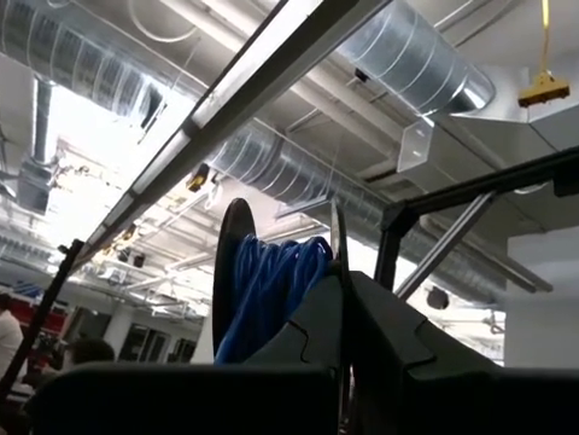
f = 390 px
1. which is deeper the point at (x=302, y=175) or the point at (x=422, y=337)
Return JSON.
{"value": "point at (x=302, y=175)"}
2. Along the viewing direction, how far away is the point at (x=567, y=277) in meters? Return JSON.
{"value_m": 3.11}
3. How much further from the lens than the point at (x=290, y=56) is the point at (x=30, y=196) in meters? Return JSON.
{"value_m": 3.36}
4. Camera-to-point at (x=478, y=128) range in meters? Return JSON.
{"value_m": 1.71}
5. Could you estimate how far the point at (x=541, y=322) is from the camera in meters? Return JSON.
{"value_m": 3.18}
